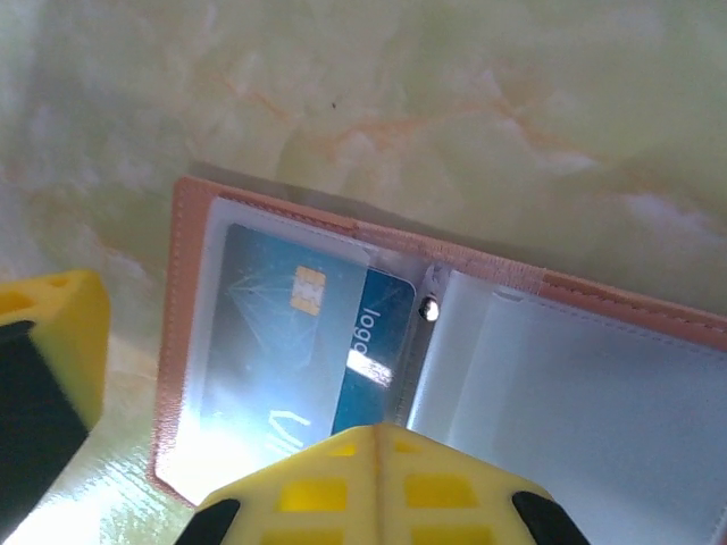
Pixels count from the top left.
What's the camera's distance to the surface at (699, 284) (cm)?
approx. 8.5 centimeters

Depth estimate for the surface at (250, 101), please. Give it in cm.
approx. 12.1 centimeters

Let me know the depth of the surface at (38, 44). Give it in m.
approx. 0.154 meters

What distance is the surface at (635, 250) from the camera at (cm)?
approx. 8.9 centimeters

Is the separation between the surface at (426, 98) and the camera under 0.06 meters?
no

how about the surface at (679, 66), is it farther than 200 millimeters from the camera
no

